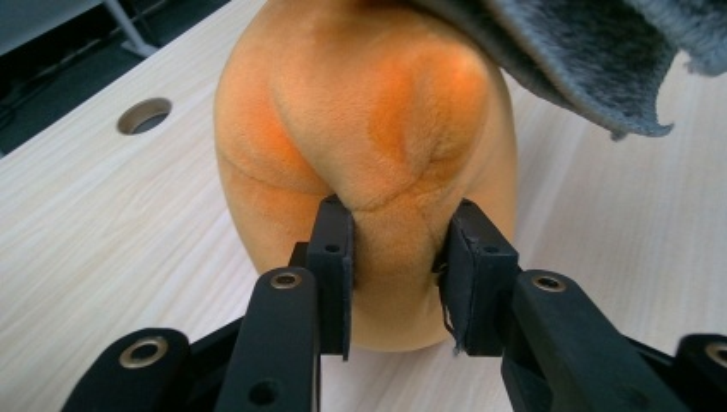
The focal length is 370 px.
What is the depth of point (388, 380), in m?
0.167
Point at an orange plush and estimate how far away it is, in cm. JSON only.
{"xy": [364, 115], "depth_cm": 8.1}
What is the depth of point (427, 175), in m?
0.087
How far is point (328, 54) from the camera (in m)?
0.085
